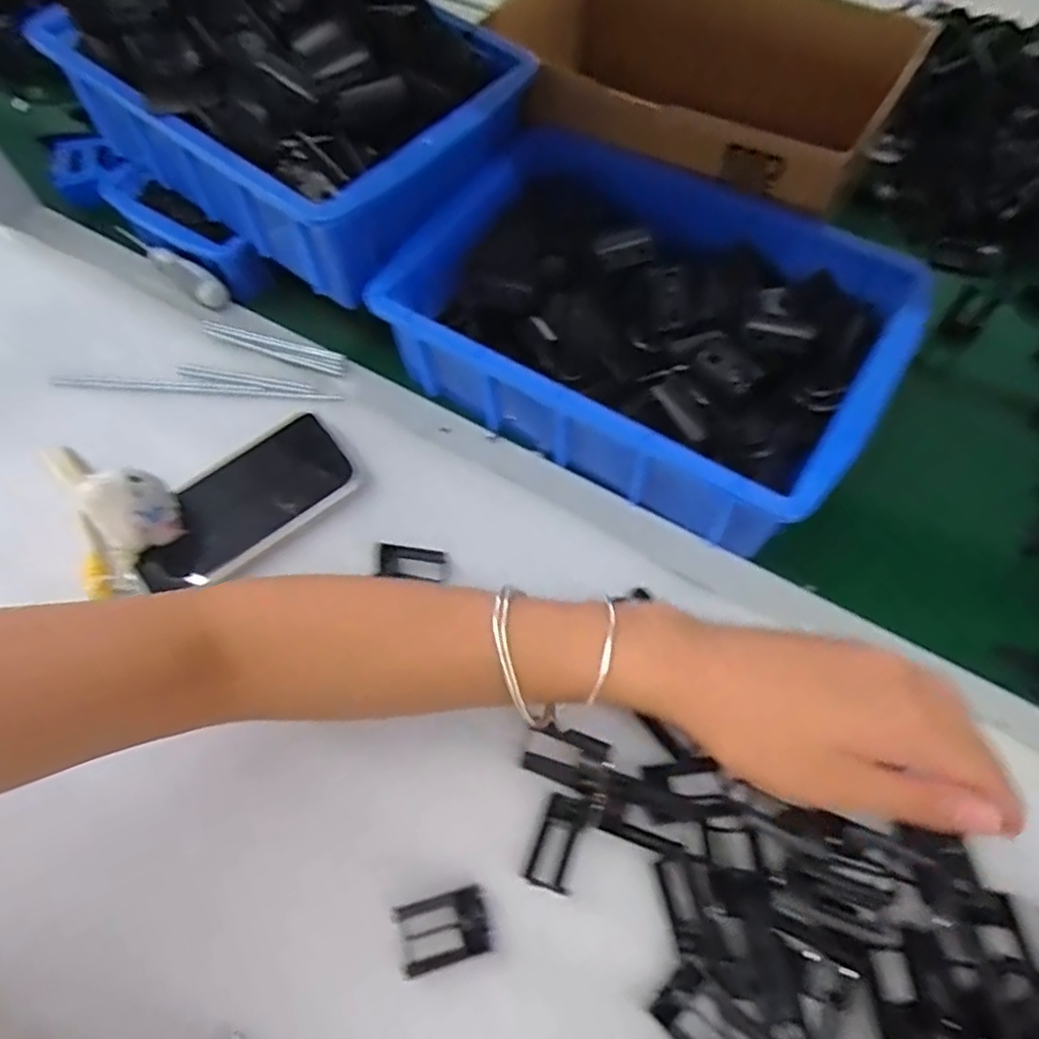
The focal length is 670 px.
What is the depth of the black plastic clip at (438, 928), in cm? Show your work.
Edges: (400, 944), (488, 917)
Actual size across the line of sight ≈ 4.4 cm
Size in the image = √((488 - 400)² + (944 - 917)²) = 92 px
Depth = focal length × actual size / size in the image = 670 × 4.4 / 92 = 32.0 cm
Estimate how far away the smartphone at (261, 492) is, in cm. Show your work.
Edges: (141, 580), (341, 444)
Actual size across the line of sight ≈ 15.5 cm
Size in the image = √((341 - 141)² + (580 - 444)²) = 242 px
Depth = focal length × actual size / size in the image = 670 × 15.5 / 242 = 42.9 cm
